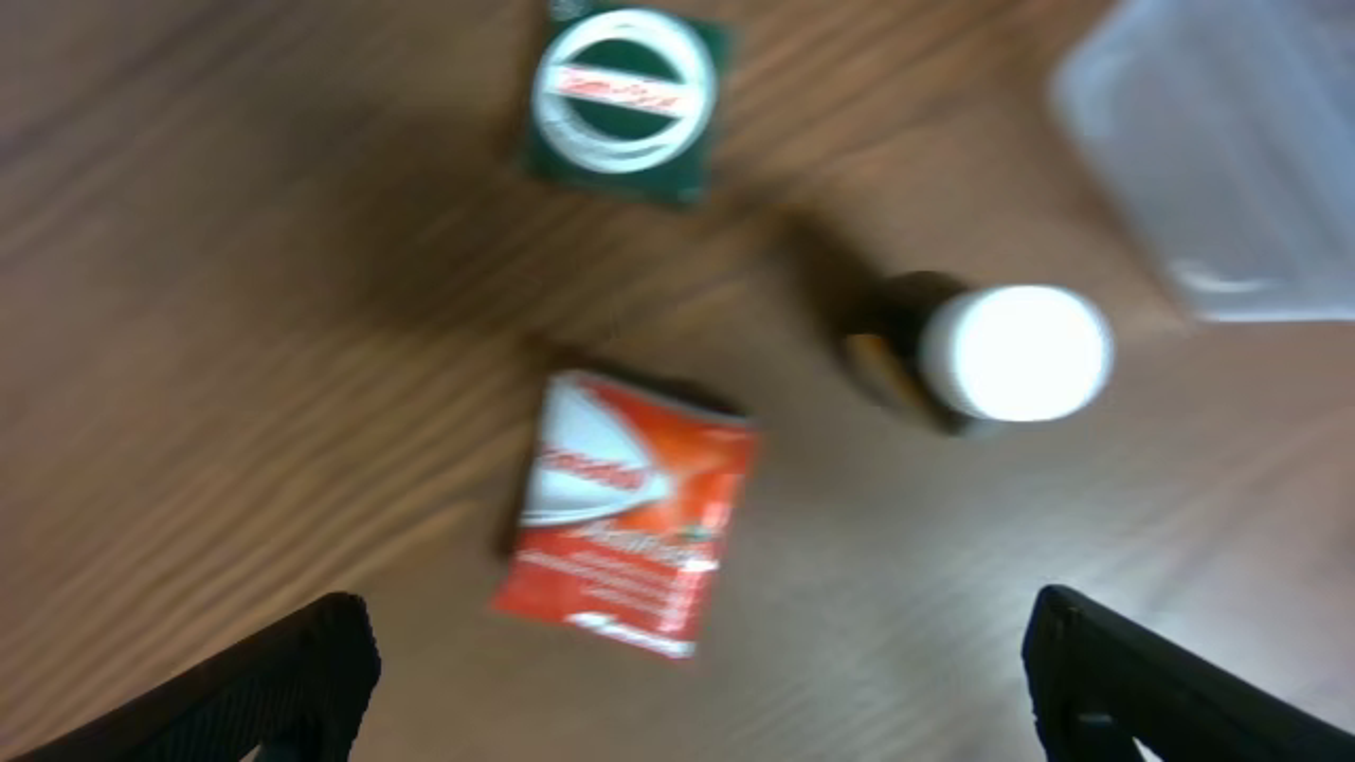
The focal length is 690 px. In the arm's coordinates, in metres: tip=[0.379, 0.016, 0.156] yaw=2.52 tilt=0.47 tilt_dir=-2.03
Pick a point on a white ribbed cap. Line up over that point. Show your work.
White ribbed cap: at (1019, 346)
Where the gripper would land: (711, 485)
Gap right in the image ~ 0.068 m
Gap up in the image ~ 0.043 m
Image right, in the arm's axes = (cos(yaw), sin(yaw)) = (cos(2.52), sin(2.52)) = (-0.813, 0.582)
Image up, in the arm's axes = (-sin(yaw), cos(yaw)) = (-0.582, -0.813)
Move = gap right * image right + gap up * image up = 0.068 * (-0.813, 0.582) + 0.043 * (-0.582, -0.813) = (-0.080, 0.005) m
New position = tip + move = (0.379, 0.016) + (-0.080, 0.005) = (0.299, 0.021) m
Length of the move = sqrt((-0.080)**2 + 0.005**2) = 0.080 m
Lined up before the move (within 0.02 m)? 0.080 >= 0.02, so no
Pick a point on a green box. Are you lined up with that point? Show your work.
Green box: at (631, 60)
Where the gripper would land: (711, 485)
Gap right in the image ~ -0.029 m
Gap up in the image ~ 0.145 m
Image right, in the arm's axes = (cos(yaw), sin(yaw)) = (cos(2.52), sin(2.52)) = (-0.813, 0.582)
Image up, in the arm's axes = (-sin(yaw), cos(yaw)) = (-0.582, -0.813)
Move = gap right * image right + gap up * image up = -0.029 * (-0.813, 0.582) + 0.145 * (-0.582, -0.813) = (-0.061, -0.135) m
New position = tip + move = (0.379, 0.016) + (-0.061, -0.135) = (0.318, -0.119) m
Length of the move = sqrt((-0.061)**2 + (-0.135)**2) = 0.148 m
Lined up (within 0.02 m)? 0.148 >= 0.02, so no
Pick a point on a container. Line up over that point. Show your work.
Container: at (1207, 83)
Where the gripper would land: (711, 485)
Gap right in the image ~ 0.129 m
Gap up in the image ~ 0.112 m
Image right, in the arm's axes = (cos(yaw), sin(yaw)) = (cos(2.52), sin(2.52)) = (-0.813, 0.582)
Image up, in the arm's axes = (-sin(yaw), cos(yaw)) = (-0.582, -0.813)
Move = gap right * image right + gap up * image up = 0.129 * (-0.813, 0.582) + 0.112 * (-0.582, -0.813) = (-0.170, -0.016) m
New position = tip + move = (0.379, 0.016) + (-0.170, -0.016) = (0.209, 0.000) m
Length of the move = sqrt((-0.170)**2 + (-0.016)**2) = 0.171 m
Lined up before the move (within 0.02 m)? 0.171 >= 0.02, so no
